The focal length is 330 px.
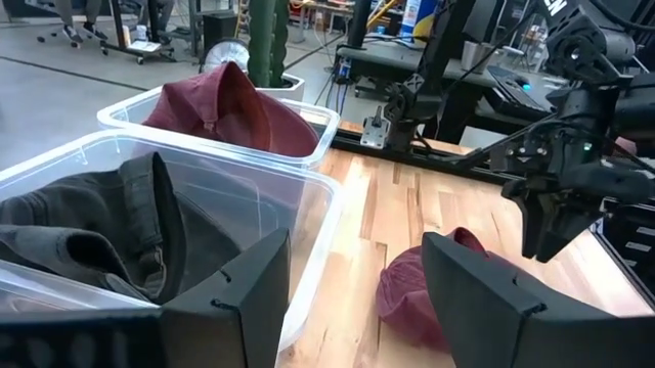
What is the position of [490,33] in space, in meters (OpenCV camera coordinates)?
(0.414, -0.398, 0.850)

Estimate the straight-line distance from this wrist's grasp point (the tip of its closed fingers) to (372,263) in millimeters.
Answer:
346

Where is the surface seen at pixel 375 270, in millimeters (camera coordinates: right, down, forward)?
(58, 109, 432)

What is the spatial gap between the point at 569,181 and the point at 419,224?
9.37 inches

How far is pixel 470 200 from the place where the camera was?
62.4cm

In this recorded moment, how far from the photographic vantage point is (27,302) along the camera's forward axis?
0.568 ft

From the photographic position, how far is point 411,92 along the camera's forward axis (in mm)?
627

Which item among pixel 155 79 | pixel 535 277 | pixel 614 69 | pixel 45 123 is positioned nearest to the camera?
pixel 614 69

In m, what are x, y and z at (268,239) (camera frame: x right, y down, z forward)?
(-0.018, 0.015, 0.096)

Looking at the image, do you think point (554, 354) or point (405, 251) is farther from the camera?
point (405, 251)

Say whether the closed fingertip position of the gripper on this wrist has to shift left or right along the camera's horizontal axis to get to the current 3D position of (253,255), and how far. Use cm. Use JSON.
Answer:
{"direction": "left", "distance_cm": 3.0}

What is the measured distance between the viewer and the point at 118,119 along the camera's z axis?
1.276 feet

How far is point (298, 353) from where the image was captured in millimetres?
318

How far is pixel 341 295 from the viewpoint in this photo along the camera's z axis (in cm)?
38.7

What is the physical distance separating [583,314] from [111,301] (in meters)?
0.198

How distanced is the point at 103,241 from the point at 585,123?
45.0 centimetres

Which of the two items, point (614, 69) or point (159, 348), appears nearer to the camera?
point (159, 348)

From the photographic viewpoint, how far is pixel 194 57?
166.78 inches

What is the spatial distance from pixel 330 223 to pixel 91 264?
0.158 metres

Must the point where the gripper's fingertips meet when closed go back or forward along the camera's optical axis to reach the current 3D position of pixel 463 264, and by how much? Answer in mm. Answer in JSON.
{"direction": "back", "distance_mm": 29}

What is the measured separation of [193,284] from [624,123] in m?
0.458

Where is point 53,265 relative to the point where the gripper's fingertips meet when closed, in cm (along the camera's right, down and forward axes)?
(-15.7, 2.3, 6.4)

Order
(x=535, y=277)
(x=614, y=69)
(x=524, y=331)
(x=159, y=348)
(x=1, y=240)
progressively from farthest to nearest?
1. (x=535, y=277)
2. (x=614, y=69)
3. (x=1, y=240)
4. (x=524, y=331)
5. (x=159, y=348)

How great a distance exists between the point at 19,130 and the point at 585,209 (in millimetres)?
3097

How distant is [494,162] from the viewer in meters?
0.412

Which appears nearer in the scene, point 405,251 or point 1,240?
point 1,240

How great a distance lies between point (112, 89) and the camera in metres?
3.129
